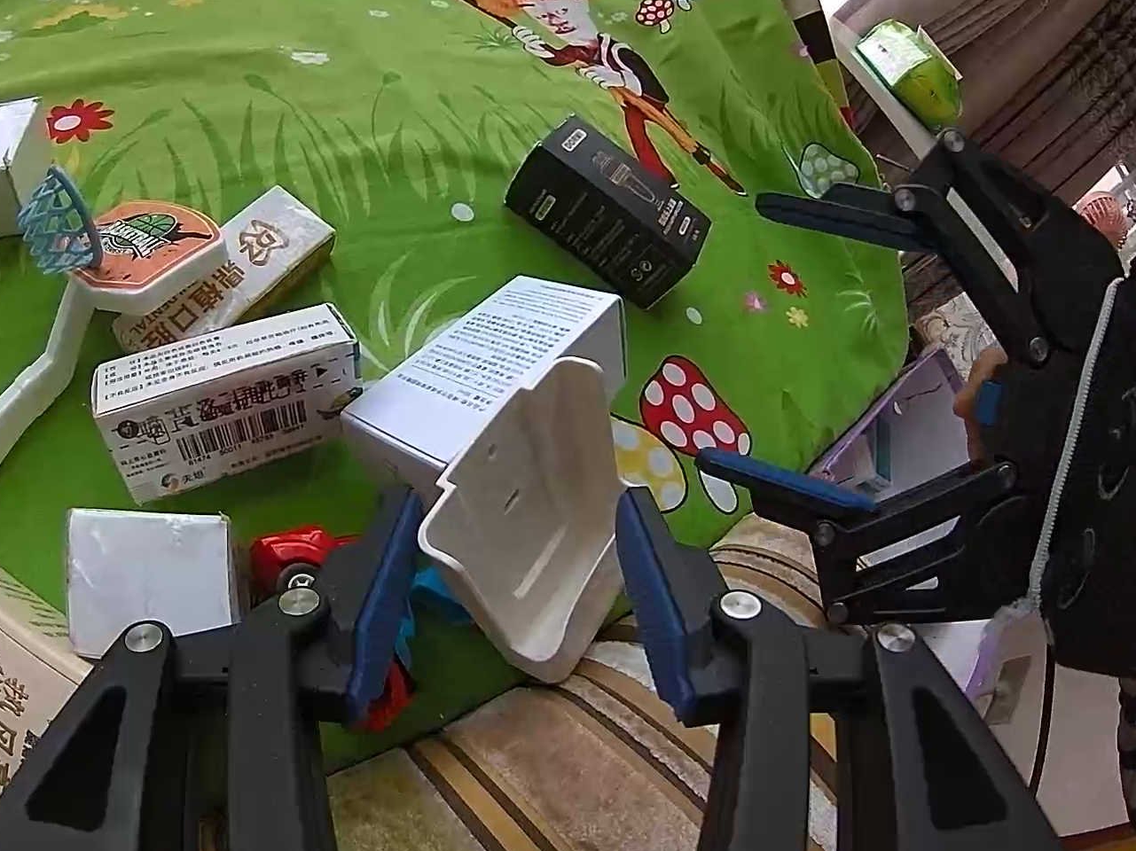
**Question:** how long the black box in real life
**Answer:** 82 mm.

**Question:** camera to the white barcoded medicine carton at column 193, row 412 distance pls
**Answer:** 118 mm.

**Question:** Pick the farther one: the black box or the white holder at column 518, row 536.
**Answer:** The black box.

